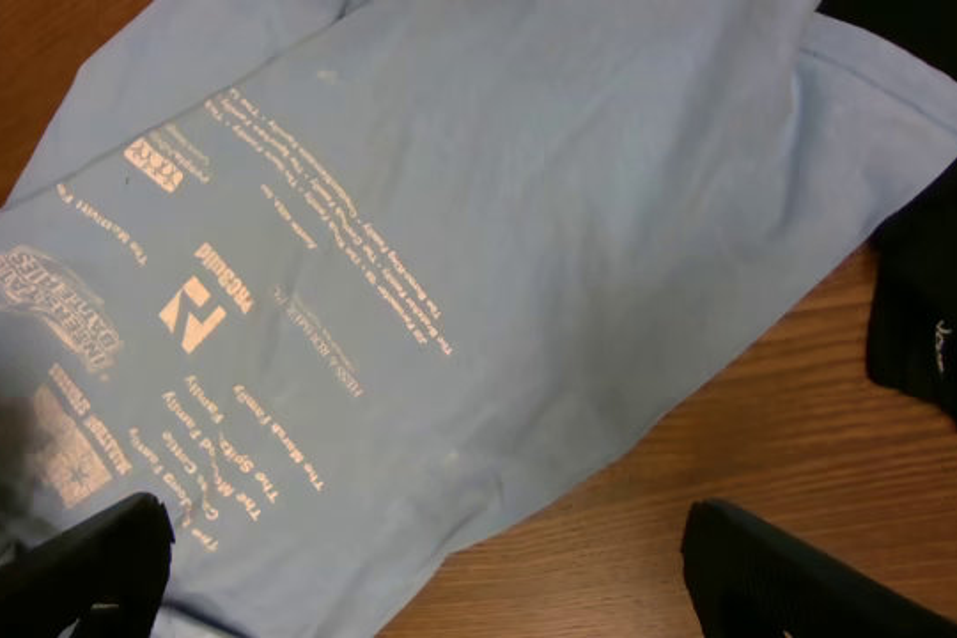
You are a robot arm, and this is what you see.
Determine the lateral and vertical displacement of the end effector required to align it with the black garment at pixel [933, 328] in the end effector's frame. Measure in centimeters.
23.0 cm right and 4.2 cm down.
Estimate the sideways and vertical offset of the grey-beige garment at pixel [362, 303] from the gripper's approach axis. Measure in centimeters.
4.0 cm left and 6.7 cm down.
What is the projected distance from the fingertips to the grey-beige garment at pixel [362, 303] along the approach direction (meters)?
About 0.250 m.
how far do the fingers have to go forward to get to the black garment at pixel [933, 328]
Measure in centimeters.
About 16.4 cm.
